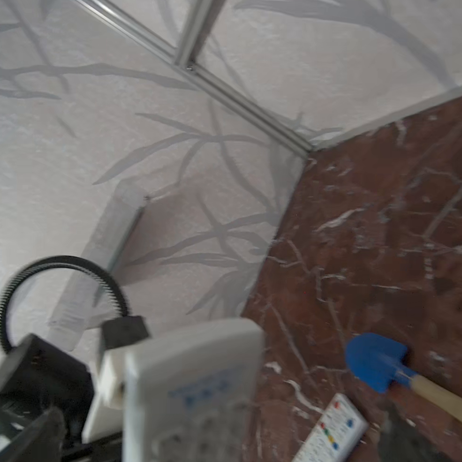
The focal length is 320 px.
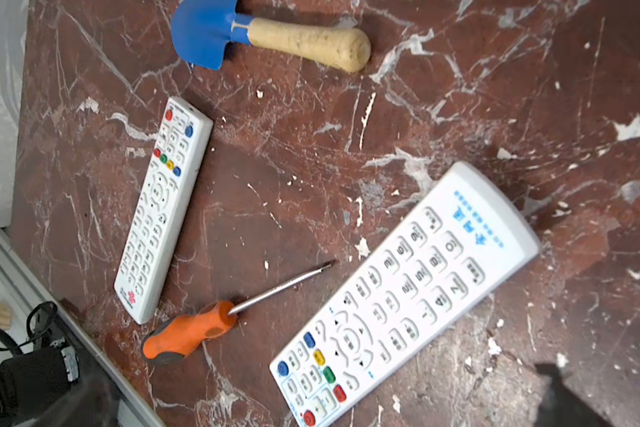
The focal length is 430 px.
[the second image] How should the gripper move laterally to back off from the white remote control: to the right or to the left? Left.
